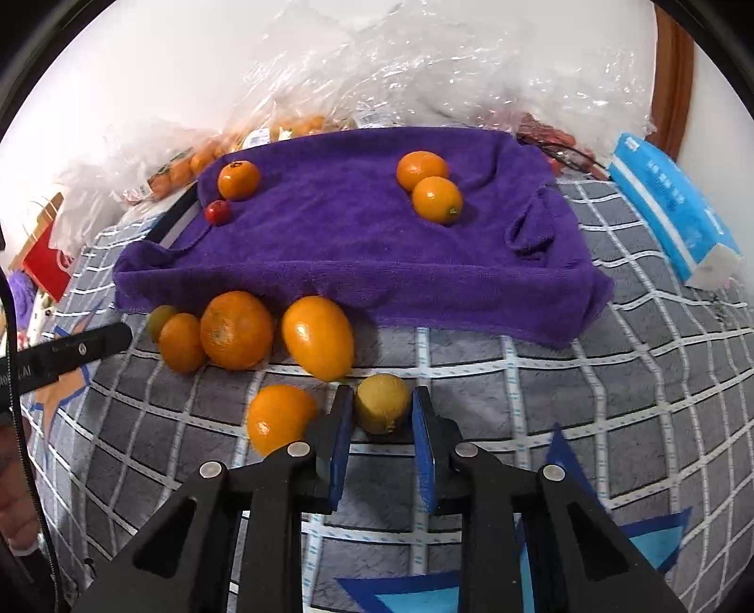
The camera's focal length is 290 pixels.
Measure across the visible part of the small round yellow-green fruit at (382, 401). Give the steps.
Actual size ≈ 2.5 cm
Opposite edges: (382, 373), (382, 434)
Apparent size = 434 - 373 = 61 px
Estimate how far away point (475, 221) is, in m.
0.187
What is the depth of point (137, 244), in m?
0.179
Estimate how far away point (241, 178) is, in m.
0.230
